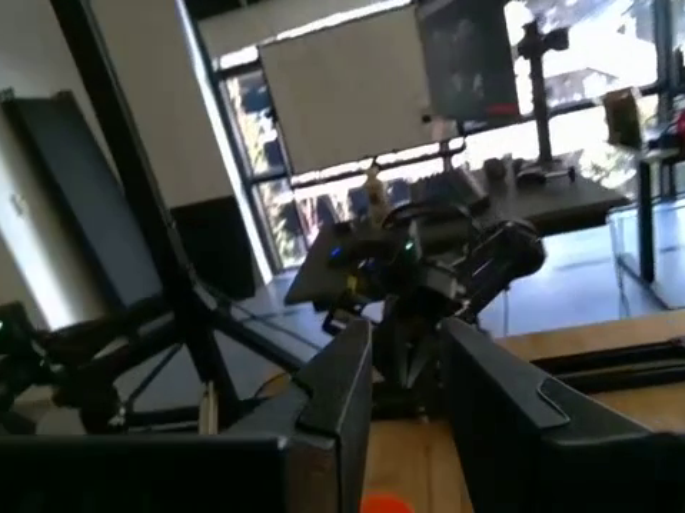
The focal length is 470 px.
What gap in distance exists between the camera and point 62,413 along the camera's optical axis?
81.2 cm

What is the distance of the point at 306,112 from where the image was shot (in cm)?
322.4

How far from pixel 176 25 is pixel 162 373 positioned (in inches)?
120.53

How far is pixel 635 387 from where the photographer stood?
62.2cm

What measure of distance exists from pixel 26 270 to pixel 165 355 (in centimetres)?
257.7

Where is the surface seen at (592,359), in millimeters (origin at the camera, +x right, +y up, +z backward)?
(377, -155, -677)

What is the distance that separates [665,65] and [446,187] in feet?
8.411

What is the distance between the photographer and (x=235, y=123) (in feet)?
11.821

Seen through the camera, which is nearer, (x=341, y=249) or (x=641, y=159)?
(x=341, y=249)

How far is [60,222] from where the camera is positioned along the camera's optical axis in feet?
10.340

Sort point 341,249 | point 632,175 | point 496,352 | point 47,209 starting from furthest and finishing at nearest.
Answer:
point 47,209 > point 632,175 > point 341,249 > point 496,352

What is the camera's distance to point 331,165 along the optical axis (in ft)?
10.865

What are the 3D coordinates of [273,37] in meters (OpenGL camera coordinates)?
(-0.465, 1.494, -3.185)

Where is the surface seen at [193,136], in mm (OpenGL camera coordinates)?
(-1081, 877, -3436)

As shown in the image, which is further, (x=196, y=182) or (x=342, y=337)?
(x=196, y=182)

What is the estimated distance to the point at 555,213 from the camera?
95.3 centimetres

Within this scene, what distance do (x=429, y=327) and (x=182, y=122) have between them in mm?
3329

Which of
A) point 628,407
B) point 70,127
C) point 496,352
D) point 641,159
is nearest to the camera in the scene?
point 496,352

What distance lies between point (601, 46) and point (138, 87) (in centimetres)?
314.9

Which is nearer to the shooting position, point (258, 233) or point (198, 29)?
point (198, 29)

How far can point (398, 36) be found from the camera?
2.957 metres

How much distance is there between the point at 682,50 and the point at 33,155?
13.395 feet

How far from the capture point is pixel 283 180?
3710 millimetres
